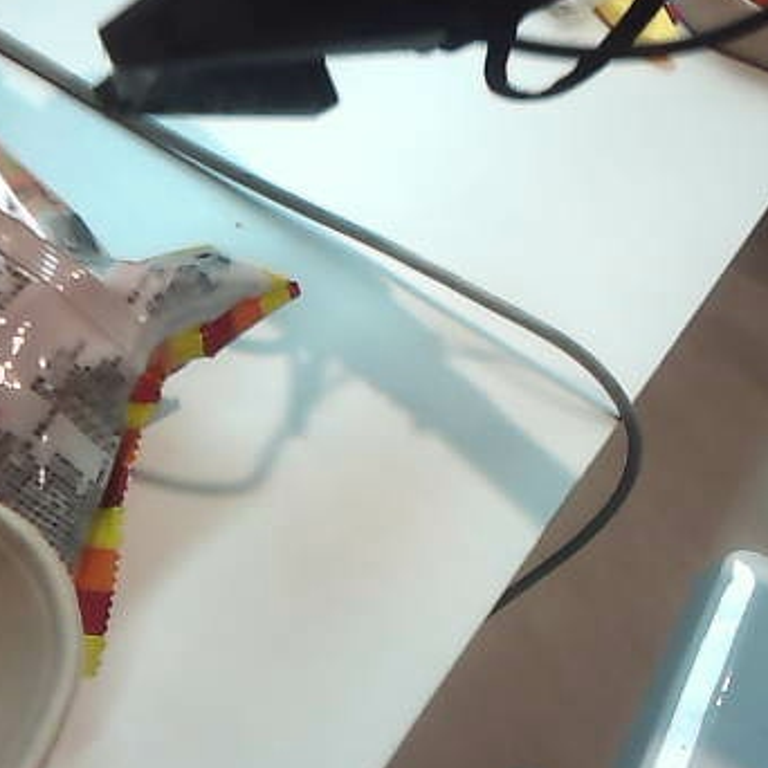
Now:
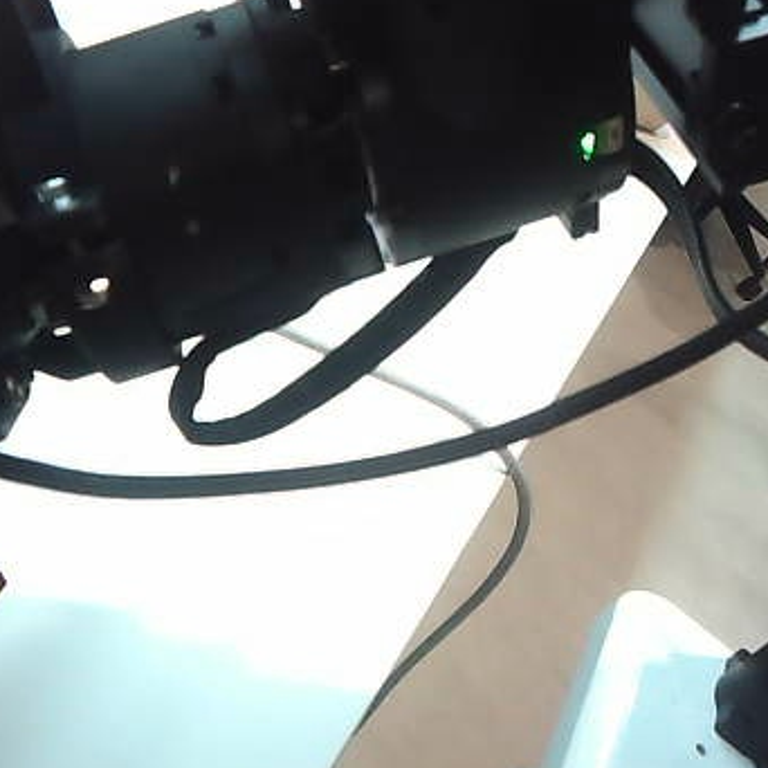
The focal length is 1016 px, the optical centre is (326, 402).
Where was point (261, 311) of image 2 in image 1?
moved
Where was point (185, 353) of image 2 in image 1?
moved
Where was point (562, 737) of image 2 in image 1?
[658, 690]
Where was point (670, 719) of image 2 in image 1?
out of view
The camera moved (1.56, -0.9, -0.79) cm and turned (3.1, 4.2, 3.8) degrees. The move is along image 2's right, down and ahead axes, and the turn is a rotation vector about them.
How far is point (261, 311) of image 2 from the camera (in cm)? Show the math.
Same point in image 1: it moved, so can't triangulate
Depth by eye ≈ 18.4 cm
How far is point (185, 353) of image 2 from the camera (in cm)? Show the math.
Same point in image 1: it moved, so can't triangulate
Depth by eye ≈ 19.6 cm
